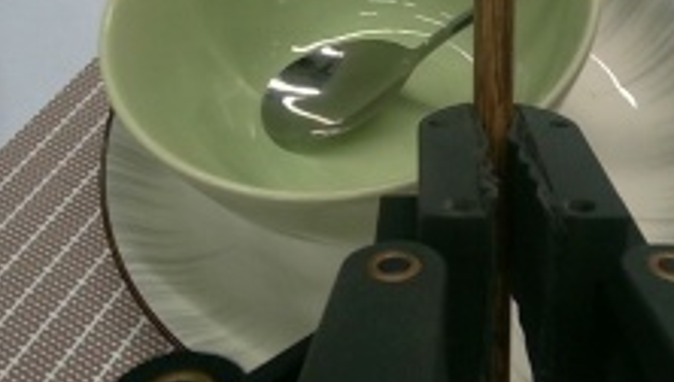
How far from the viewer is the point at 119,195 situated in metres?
0.19

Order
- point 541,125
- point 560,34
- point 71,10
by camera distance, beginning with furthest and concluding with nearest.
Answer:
point 71,10 > point 560,34 > point 541,125

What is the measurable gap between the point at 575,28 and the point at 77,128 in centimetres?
17.9

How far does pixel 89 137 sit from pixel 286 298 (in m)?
0.10

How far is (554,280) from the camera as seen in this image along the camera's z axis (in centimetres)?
7.3

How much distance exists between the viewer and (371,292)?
0.220 feet

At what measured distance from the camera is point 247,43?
0.21 meters

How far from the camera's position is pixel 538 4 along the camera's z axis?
0.17 m

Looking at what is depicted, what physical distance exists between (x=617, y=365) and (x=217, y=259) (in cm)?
14.1

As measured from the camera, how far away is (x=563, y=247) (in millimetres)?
71

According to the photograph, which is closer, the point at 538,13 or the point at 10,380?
the point at 538,13

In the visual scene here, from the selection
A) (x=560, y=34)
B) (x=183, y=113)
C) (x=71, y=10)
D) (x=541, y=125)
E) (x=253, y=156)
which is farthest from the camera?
(x=71, y=10)

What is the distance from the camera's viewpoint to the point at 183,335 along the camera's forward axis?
16.7cm

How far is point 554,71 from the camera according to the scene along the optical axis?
0.16m

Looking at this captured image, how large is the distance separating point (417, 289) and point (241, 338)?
11.8 centimetres

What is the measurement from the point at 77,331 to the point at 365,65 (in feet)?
0.37

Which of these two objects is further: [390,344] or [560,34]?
[560,34]

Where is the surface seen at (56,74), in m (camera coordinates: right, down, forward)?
(-0.105, -0.045, 0.264)

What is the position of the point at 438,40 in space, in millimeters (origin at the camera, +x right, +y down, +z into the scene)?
(29, -42, 179)

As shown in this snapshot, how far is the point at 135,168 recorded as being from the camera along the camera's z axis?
198 mm

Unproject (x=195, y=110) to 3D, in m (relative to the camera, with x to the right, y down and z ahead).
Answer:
(-0.039, -0.023, 0.192)

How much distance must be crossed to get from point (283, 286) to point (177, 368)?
13.1 cm

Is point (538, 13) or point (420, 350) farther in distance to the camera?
point (538, 13)
